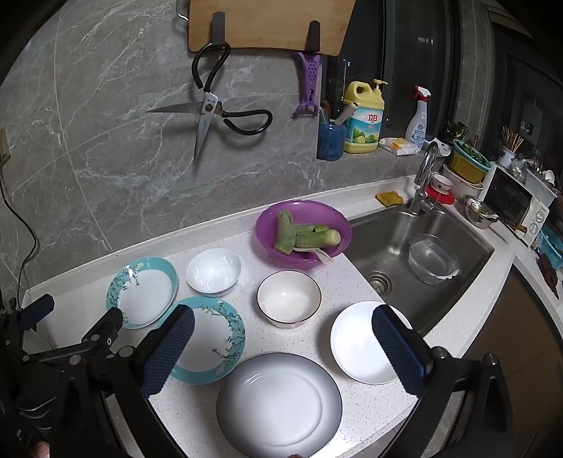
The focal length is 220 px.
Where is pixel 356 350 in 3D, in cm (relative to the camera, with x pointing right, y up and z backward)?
(15.7, -21.9, -38.7)

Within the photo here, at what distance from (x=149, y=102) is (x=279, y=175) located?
1.291 feet

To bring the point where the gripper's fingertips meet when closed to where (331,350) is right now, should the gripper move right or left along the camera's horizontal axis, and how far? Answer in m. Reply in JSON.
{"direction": "right", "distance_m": 0.101}

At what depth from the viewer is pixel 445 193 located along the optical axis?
0.898m

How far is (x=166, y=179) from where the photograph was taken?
0.433m

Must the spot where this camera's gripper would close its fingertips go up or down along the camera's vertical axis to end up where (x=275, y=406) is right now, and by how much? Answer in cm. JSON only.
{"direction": "down", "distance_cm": 25.6}

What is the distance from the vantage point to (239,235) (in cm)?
61.9

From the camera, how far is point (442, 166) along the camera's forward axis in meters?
0.947

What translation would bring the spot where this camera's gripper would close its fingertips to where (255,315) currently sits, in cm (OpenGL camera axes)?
(-5.7, -11.6, -31.6)

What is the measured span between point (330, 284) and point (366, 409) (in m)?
0.309

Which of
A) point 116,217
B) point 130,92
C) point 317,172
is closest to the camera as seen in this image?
point 130,92

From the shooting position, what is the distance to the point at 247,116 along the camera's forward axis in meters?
0.419

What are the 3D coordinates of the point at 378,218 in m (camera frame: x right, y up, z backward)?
(0.382, 0.102, -0.771)

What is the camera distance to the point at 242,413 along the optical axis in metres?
0.292

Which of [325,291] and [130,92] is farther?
[325,291]

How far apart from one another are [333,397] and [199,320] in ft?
1.050

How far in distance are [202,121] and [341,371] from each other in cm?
59.4

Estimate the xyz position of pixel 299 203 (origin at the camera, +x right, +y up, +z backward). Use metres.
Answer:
(0.055, 0.122, -0.612)

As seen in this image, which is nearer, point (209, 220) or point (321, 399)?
point (321, 399)

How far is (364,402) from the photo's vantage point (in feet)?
1.006

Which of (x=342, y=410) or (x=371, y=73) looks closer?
(x=342, y=410)

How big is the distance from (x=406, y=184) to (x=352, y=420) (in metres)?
0.974

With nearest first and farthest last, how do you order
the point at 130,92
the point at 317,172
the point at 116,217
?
1. the point at 130,92
2. the point at 116,217
3. the point at 317,172

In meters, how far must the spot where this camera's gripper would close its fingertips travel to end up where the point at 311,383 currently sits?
0.313

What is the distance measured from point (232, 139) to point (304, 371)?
0.520 meters

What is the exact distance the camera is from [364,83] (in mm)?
536

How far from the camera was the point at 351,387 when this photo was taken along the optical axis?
13.03 inches
